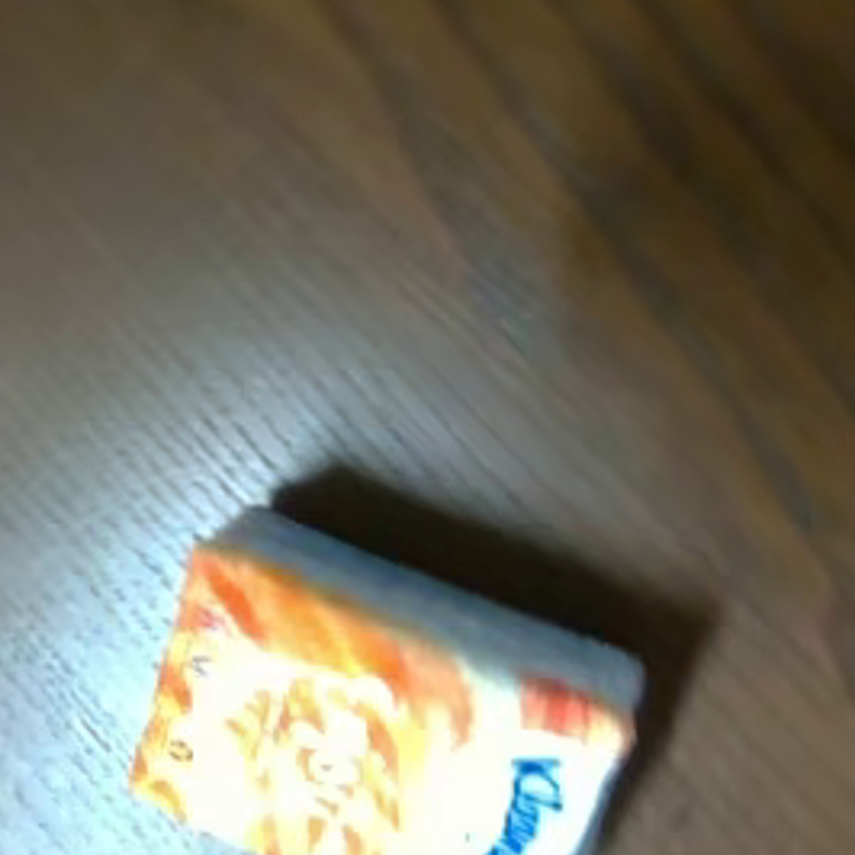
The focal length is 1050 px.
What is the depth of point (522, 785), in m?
0.160
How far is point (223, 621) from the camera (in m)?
0.166
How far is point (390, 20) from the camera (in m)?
0.167
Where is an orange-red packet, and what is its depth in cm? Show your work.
Position in the image: (387, 737)
Edge pixels: (169, 646), (597, 823)
Size in the image = √((597 - 169)² + (823 - 646)²) = 463 px
Real size ≈ 7.3 cm
Depth = focal length × real size / size in the image = 1050 × 7.3 / 463 = 16.6 cm
